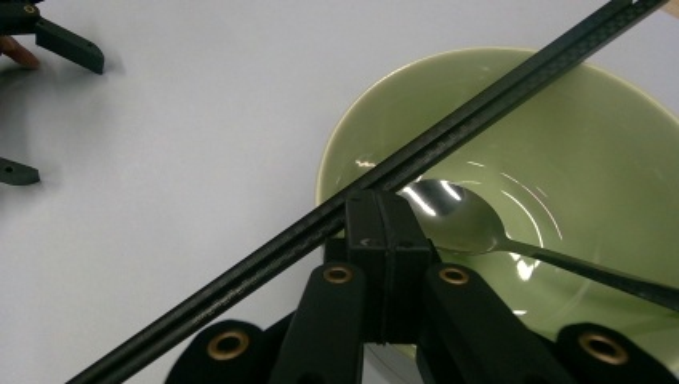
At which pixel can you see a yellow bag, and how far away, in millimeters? Yellow bag not found
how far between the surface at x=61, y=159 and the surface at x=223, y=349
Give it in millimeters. 244 millimetres
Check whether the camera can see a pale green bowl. Yes
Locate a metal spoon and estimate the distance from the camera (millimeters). x=457, y=216, 142 millimetres
